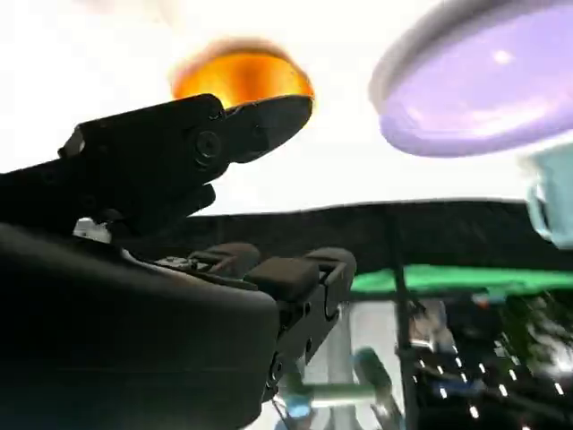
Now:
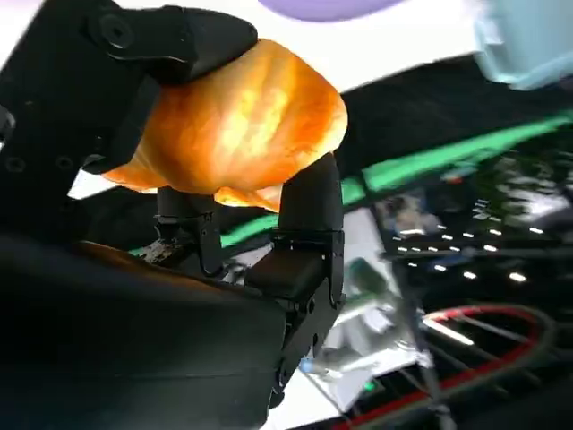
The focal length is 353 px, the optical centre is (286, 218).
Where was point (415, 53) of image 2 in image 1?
[477, 188]
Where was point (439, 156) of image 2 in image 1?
[474, 276]
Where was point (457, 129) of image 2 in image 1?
[497, 257]
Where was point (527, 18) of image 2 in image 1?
[571, 194]
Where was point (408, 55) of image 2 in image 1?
[471, 188]
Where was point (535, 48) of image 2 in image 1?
out of view
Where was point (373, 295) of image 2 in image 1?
[373, 388]
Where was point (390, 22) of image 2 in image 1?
[465, 165]
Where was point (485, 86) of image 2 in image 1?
[531, 228]
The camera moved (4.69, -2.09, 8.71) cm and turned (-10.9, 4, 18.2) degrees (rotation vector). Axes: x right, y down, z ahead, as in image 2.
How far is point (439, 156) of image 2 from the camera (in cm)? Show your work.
In image 1: (474, 276)
Lens distortion: small
Corrected for the turn = (474, 276) rotated by (10.9, -4, -18.2) degrees = (442, 153)
Parallax in x = 442 − 439 = 3 px, too small to triangulate
Depth by eye ≈ 83.6 cm
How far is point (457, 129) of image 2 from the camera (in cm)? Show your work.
In image 1: (497, 257)
Lens distortion: small
Corrected for the turn = (497, 257) rotated by (10.9, -4, -18.2) degrees = (459, 128)
Parallax in x = 459 − 457 = 2 px, too small to triangulate
Depth by eye ≈ 77.5 cm
